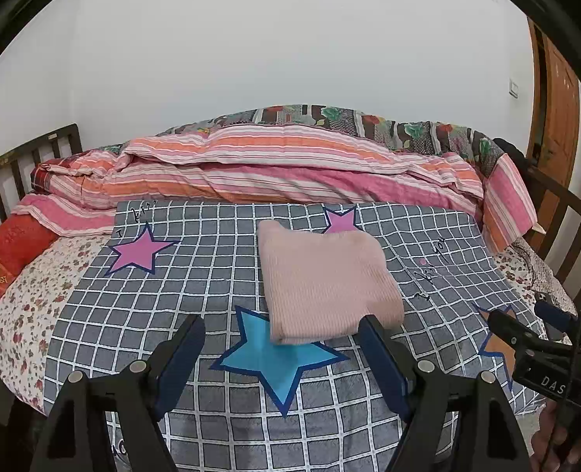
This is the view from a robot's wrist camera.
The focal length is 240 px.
**Question:** What's the range from the camera to the pink ribbed garment seen at (326, 284)? Answer in a sentence.
**Answer:** It's 344 mm away.

**Question:** how far away is pixel (251, 329) from pixel (170, 183)
Tell me briefly.
**Answer:** Somewhere around 451 mm.

**Question:** Work out how far the pink ribbed garment seen at (326, 284) is from the grey checked blanket seen at (208, 288). Tell me briefly.
**Answer:** roughly 198 mm

**Question:** distance between pixel (347, 407) and pixel (233, 452)? Tell me briefly.
**Answer:** Around 145 mm.

**Question:** Distance from pixel (403, 144) to pixel (129, 248)? Tell me briefly.
**Answer:** About 824 mm.

**Question:** Of the grey checked blanket seen at (208, 288) and pixel (347, 407), which has the smaller depth? Answer in a sentence.
**Answer:** Pixel (347, 407) is closer to the camera.

**Question:** what is distance of pixel (233, 452) to the camera
Tell me briefly.
**Answer:** Estimated at 178 mm.

**Question:** Need depth of pixel (129, 248) from the camera. Answer in a sentence.
**Answer:** Its depth is about 460 mm.

